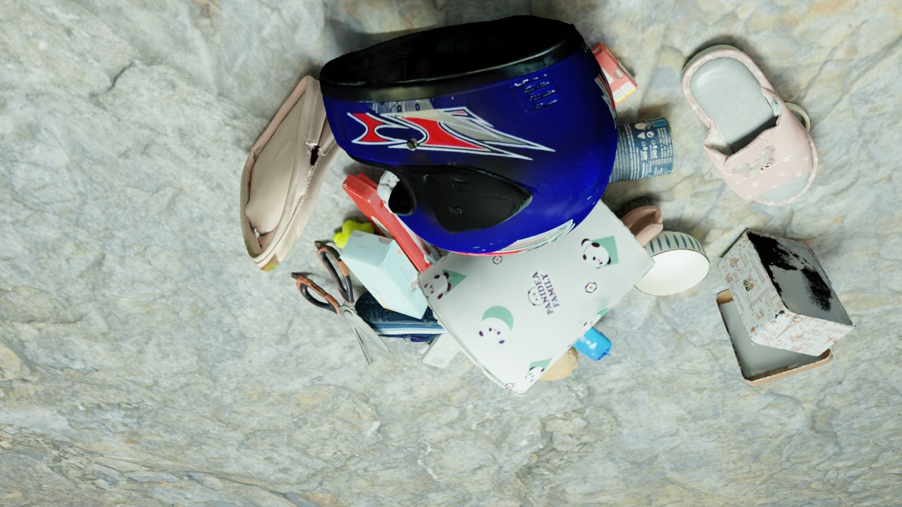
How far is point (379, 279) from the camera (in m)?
0.96
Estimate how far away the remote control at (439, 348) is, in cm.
117.0
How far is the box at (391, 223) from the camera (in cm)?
95.0
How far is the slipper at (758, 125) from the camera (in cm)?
82.2
